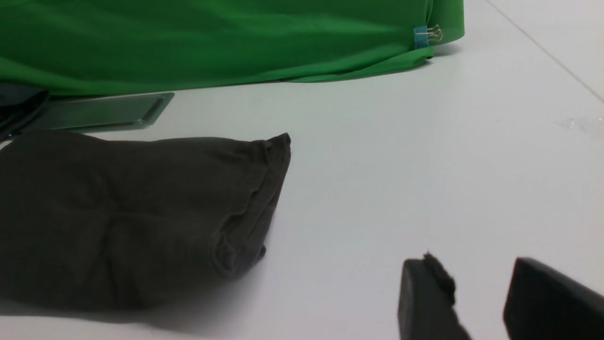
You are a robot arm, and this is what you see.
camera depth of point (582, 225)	337 millimetres
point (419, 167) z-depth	435 millimetres
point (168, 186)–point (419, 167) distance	258 millimetres
